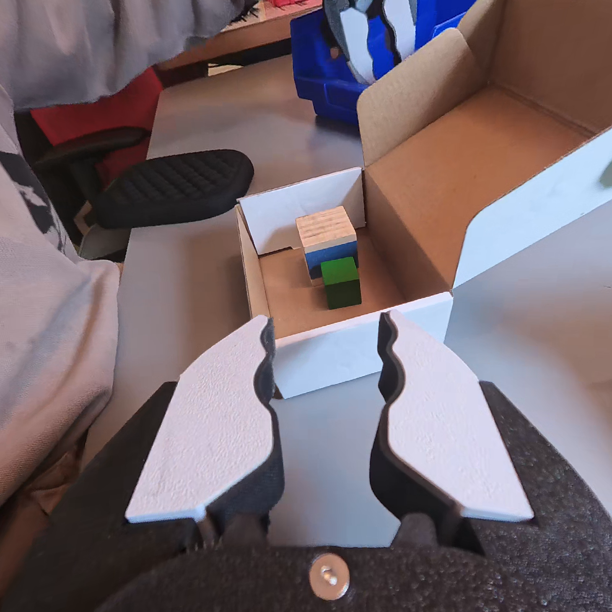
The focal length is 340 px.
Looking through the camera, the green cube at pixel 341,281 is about 234 mm away.
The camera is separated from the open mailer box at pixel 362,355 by 190 mm.
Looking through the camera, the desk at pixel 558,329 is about 202 mm away.
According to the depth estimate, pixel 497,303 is 226 mm from the camera.
